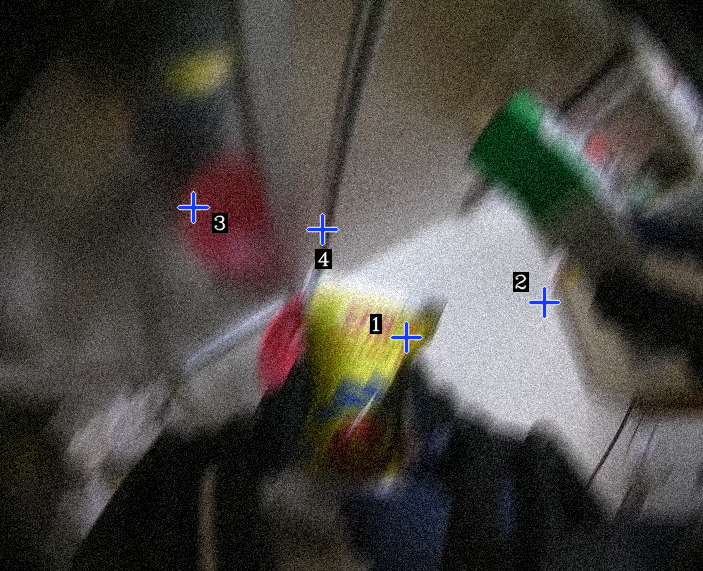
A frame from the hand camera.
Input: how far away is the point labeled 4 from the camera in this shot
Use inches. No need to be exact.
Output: 12
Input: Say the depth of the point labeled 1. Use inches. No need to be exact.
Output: 4
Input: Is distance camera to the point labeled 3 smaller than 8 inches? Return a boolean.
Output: True
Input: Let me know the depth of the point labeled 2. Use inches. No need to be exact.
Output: 29
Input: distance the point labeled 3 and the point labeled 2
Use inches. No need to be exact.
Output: 37
